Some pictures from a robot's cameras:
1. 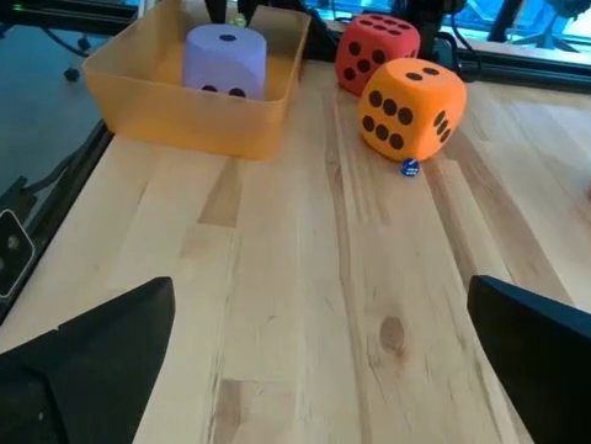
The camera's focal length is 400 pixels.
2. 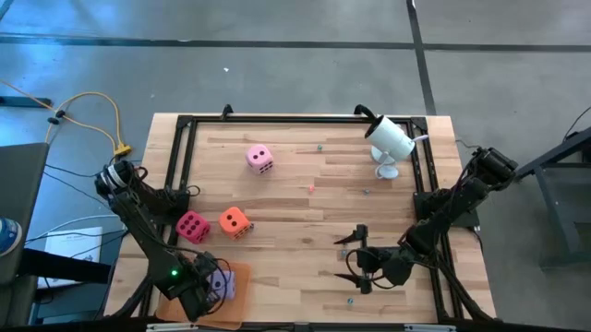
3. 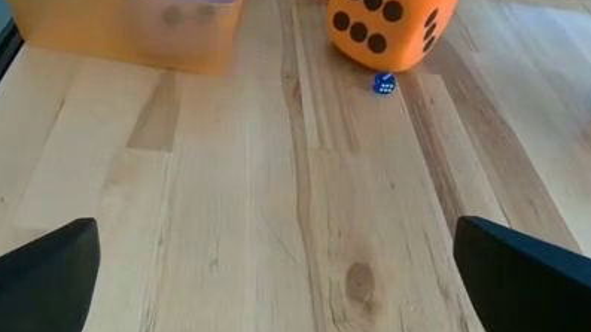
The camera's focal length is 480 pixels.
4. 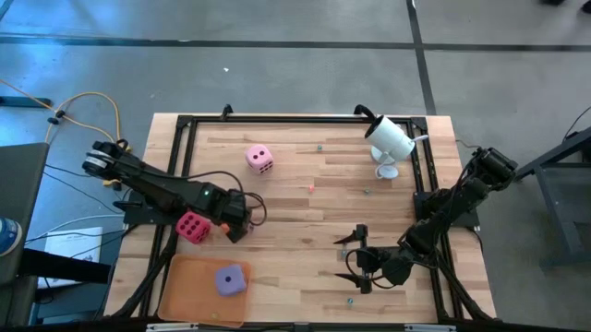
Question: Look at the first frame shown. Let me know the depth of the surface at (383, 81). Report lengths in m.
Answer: 0.39

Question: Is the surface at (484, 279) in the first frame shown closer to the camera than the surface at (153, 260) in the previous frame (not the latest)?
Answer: yep

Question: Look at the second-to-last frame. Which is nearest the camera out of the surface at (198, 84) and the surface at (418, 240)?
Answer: surface at (418, 240)

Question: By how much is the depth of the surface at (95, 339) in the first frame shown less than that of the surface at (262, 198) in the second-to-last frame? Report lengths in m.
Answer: 0.24

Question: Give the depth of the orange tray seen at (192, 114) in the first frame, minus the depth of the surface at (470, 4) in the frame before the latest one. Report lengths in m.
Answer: -0.20

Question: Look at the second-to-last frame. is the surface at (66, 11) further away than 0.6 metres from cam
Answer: nope

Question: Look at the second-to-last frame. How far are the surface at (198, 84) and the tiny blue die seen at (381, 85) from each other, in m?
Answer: 0.15

